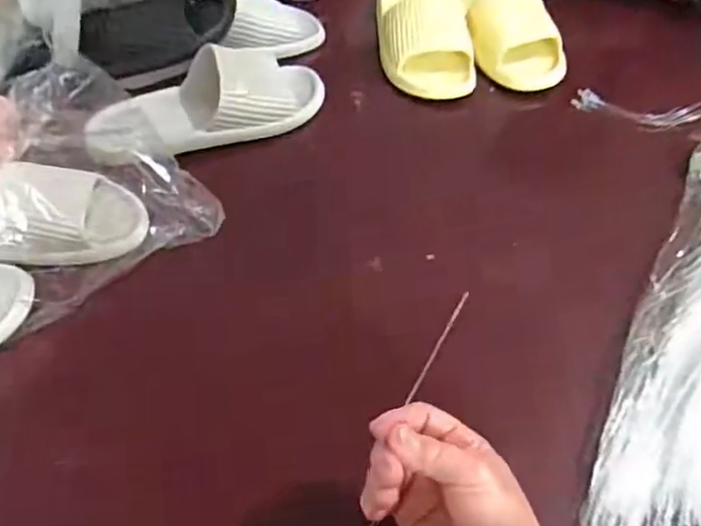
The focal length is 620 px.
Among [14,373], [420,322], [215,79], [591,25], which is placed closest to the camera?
[14,373]

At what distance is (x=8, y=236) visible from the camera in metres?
0.50

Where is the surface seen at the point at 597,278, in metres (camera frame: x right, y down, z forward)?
(0.220, 0.014, 0.566)

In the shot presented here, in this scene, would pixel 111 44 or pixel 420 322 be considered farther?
pixel 111 44

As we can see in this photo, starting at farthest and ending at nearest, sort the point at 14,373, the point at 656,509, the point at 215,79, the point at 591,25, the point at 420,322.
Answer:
1. the point at 591,25
2. the point at 215,79
3. the point at 420,322
4. the point at 14,373
5. the point at 656,509

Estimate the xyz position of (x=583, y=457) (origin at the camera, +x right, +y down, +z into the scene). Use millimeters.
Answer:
(180, 151, 489)

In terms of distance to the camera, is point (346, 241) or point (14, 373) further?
point (346, 241)

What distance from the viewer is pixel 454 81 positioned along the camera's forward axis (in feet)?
2.51

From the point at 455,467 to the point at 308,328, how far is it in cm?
27.8

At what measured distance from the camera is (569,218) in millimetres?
615

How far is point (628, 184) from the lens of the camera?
26.13 inches

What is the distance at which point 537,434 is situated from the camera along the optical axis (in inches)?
20.30

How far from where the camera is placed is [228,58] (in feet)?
2.24

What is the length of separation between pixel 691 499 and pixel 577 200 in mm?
300

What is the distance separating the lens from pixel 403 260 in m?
0.62

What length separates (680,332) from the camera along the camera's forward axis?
53.2 centimetres

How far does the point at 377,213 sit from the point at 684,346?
11.83 inches

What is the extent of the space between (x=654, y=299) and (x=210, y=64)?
1.672ft

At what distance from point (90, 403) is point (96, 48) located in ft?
1.34

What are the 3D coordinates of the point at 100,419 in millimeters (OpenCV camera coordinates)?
(-220, 137, 535)

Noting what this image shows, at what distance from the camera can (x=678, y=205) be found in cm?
65.6

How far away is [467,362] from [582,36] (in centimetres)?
61.4
